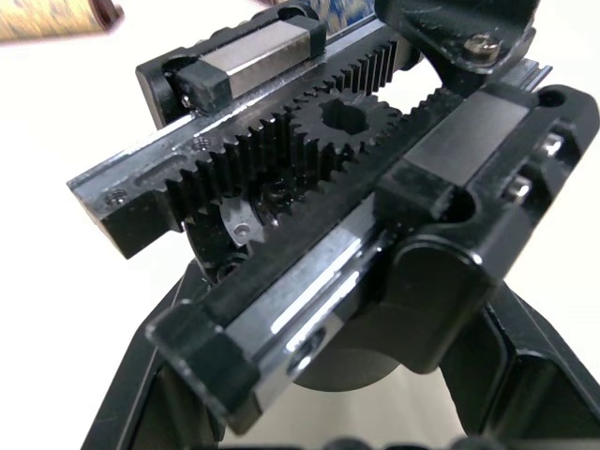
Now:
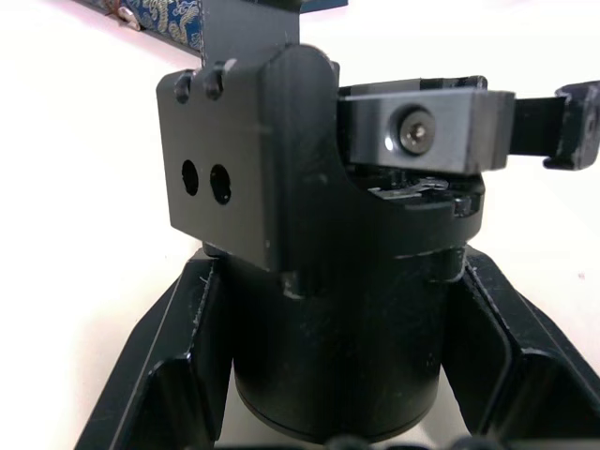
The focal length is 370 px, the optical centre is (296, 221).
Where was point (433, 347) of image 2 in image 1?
on the gripper
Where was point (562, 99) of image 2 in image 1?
moved
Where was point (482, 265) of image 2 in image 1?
on the gripper
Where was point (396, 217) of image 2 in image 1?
moved
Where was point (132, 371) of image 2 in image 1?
on the gripper
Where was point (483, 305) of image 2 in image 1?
on the gripper
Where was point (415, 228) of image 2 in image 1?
moved
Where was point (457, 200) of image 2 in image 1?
moved
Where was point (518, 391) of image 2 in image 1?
on the gripper
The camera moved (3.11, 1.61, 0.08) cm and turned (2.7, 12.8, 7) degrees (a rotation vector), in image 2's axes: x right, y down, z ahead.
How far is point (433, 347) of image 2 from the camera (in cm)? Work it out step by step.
In image 1: it moves with the camera, so can't triangulate
Depth by eye: about 7.2 cm
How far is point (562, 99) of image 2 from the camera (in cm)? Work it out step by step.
In image 1: it moved, so can't triangulate
Depth by eye: about 5.8 cm
